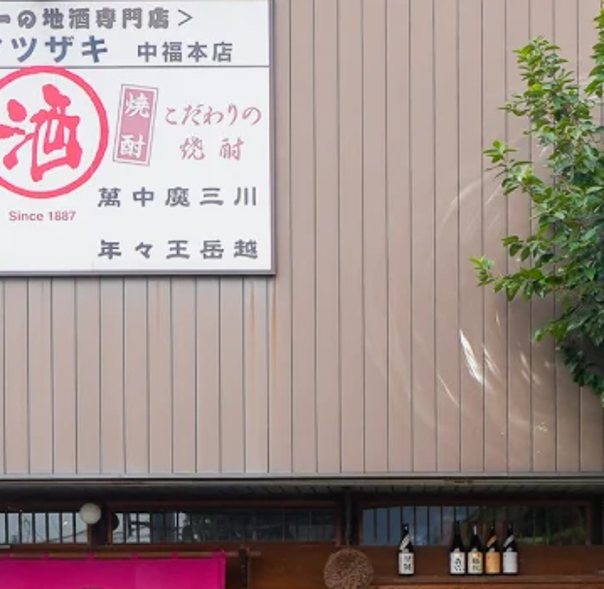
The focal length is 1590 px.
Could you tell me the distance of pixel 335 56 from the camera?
12987 mm

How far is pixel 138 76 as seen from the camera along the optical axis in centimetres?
1299

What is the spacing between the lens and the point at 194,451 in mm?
12746

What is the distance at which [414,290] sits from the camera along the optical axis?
12.8 m

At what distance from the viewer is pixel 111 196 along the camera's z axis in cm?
1294

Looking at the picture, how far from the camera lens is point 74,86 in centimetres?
1302

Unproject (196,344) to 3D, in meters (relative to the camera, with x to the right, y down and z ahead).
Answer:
(-0.84, 0.40, 12.83)

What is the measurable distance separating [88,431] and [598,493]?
176 inches

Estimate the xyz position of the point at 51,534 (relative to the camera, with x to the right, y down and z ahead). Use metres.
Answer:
(-2.19, 2.11, 14.24)

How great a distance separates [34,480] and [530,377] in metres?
4.06

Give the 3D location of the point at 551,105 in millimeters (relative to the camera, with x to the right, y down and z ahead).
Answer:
(1788, -1363, 11377)

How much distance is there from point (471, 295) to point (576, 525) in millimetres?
2606

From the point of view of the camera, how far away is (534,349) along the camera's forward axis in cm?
1261

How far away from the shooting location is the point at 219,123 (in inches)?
509

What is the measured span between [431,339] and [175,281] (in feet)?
6.88

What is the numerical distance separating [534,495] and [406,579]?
4.51ft

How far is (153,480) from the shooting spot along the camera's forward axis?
12.9 m

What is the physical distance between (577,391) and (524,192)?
1.65 meters
